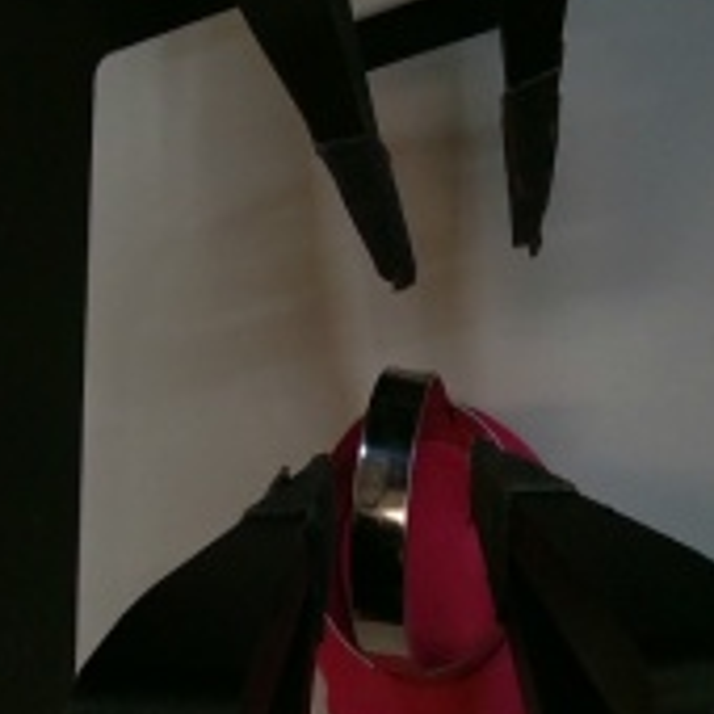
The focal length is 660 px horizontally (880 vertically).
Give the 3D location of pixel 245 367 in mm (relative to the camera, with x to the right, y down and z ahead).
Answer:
(-41, 3, 246)

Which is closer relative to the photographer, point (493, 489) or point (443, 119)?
point (493, 489)

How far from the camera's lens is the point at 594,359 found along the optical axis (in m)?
0.218

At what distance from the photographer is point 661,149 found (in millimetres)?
237

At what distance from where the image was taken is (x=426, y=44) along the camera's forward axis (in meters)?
0.273

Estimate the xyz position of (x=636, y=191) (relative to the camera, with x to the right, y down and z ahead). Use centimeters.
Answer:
(9.9, -4.4, 23.4)

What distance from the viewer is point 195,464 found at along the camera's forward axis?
0.239 m

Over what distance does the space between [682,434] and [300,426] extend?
127 millimetres

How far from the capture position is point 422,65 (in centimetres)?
27.0

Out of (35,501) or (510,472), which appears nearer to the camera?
(510,472)

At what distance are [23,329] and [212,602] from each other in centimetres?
22.8

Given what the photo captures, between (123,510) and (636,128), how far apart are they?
0.215 metres

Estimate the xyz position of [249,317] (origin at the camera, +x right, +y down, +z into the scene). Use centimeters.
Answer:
(-4.1, -1.1, 25.3)

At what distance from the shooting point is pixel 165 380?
25.2cm

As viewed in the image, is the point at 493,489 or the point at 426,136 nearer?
the point at 493,489

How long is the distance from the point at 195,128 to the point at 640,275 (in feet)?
0.605

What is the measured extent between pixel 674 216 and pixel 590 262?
31 millimetres

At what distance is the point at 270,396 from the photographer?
241 millimetres

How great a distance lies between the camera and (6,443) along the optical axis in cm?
26.2

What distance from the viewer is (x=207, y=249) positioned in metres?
0.266

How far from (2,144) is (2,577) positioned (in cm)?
15.4
